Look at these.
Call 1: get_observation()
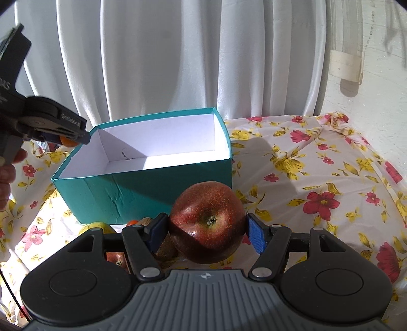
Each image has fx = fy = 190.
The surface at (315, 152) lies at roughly forty-three centimetres from the camera.
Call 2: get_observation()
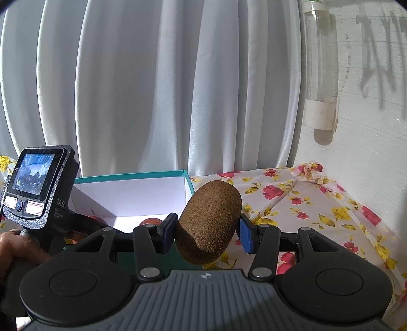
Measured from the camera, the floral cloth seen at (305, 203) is forty-six centimetres away.
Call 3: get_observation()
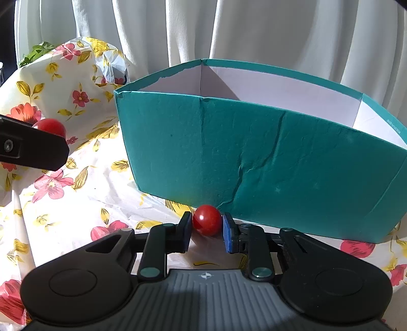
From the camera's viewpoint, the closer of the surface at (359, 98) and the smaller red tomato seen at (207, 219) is the smaller red tomato seen at (207, 219).
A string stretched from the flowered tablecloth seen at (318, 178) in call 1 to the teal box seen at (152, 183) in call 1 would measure thirty-two centimetres.
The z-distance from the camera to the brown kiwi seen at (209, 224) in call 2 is eleven centimetres.
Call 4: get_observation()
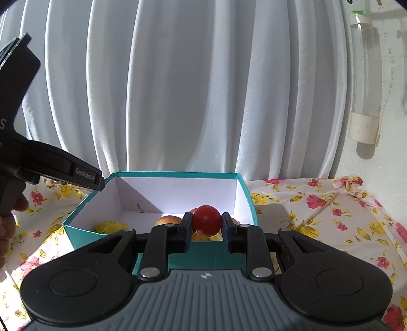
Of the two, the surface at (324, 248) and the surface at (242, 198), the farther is the surface at (242, 198).
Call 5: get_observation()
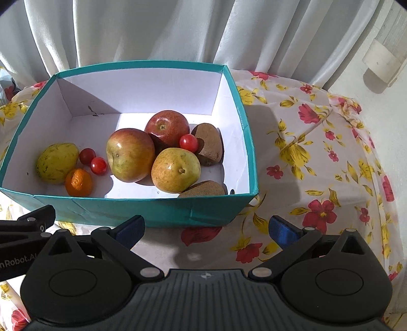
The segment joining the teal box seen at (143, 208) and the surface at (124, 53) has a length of forty centimetres.
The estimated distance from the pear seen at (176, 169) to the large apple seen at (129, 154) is six centimetres.
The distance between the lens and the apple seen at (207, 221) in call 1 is eleven centimetres.
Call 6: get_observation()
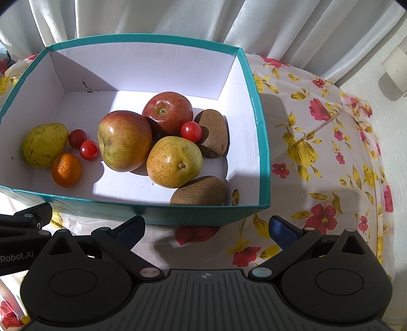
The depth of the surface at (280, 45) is thirty-six centimetres.
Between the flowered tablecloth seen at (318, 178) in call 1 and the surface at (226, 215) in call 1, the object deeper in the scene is the flowered tablecloth seen at (318, 178) in call 1.
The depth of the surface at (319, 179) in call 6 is twenty-nine centimetres.
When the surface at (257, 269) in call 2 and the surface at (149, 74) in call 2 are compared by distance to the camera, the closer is the surface at (257, 269) in call 2.
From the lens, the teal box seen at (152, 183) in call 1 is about twenty-four centimetres away.
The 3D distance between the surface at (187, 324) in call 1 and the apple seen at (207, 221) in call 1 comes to eight centimetres.
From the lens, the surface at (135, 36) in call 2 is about thirty-nine centimetres away.
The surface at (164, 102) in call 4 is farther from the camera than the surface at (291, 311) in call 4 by forty-six centimetres.
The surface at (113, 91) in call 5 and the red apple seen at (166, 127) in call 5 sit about thirteen centimetres from each other.
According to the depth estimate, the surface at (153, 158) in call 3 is sixteen centimetres from the camera.
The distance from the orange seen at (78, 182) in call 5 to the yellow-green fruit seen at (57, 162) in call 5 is four centimetres.
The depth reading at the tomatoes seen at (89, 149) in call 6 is twenty-one centimetres.
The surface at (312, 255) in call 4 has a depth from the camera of six centimetres.
